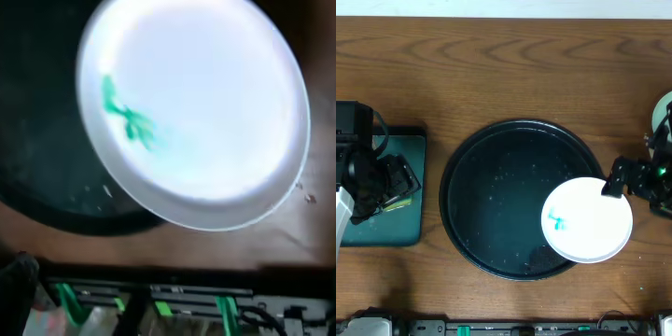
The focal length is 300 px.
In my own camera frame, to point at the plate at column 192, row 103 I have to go up.
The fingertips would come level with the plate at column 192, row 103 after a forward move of 168 millimeters.
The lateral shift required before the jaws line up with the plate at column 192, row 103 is 9 millimeters to the right.
